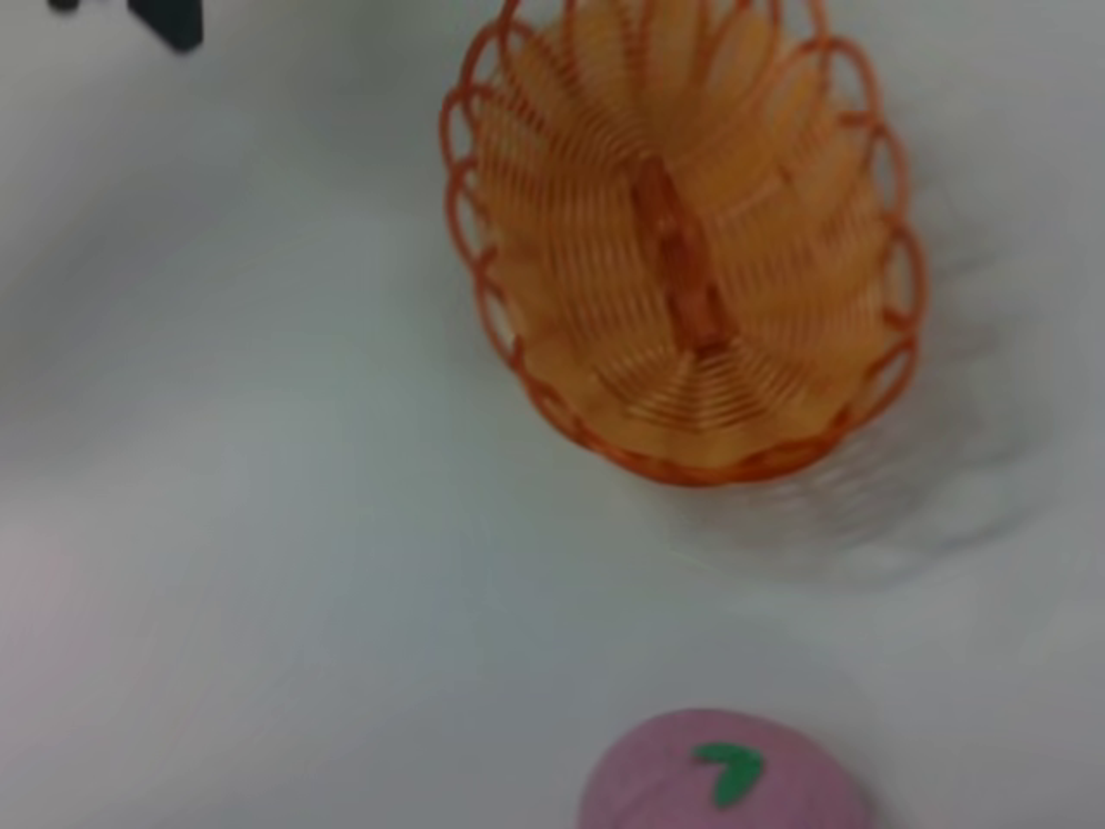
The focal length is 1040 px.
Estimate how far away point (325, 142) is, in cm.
36.9
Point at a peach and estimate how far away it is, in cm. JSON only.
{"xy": [726, 786], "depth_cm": 24.6}
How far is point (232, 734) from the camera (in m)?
0.29
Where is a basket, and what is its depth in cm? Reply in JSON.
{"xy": [682, 242], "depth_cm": 32.2}
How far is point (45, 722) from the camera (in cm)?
29.8
